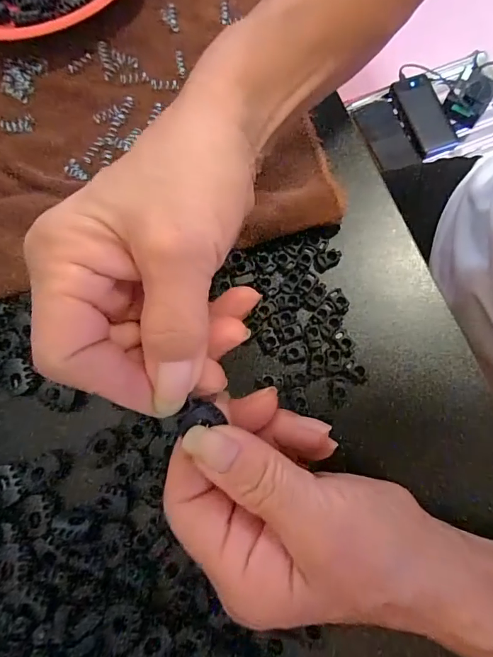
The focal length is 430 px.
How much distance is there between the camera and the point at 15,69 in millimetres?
300

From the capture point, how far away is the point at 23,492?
25.5 cm

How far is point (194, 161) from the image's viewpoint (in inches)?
5.81

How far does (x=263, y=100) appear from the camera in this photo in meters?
0.175

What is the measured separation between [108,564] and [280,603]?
124 millimetres

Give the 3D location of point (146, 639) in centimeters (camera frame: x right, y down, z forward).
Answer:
(-4.5, 14.9, 22.9)

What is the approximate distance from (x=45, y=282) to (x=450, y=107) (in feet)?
2.614

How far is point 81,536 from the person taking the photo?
24.6 centimetres

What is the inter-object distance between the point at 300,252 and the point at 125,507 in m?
0.176

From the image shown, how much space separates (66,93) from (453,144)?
671 millimetres

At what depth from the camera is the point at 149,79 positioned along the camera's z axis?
0.290 m

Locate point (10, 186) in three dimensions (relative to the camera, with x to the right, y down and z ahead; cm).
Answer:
(-15.1, -9.6, 28.9)

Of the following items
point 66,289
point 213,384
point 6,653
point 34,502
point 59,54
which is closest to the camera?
point 66,289

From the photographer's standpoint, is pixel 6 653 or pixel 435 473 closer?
pixel 6 653

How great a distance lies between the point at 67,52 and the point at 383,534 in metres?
0.353

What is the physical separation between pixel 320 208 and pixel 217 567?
188 mm

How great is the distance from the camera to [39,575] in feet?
0.780

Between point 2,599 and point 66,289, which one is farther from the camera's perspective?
point 2,599

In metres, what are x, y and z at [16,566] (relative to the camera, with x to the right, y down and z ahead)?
(-0.112, 0.116, 0.239)

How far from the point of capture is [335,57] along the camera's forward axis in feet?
0.658

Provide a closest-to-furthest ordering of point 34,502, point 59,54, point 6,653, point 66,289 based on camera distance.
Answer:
point 66,289 < point 6,653 < point 34,502 < point 59,54

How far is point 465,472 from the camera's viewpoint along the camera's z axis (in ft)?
0.841

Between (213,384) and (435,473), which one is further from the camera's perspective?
(435,473)
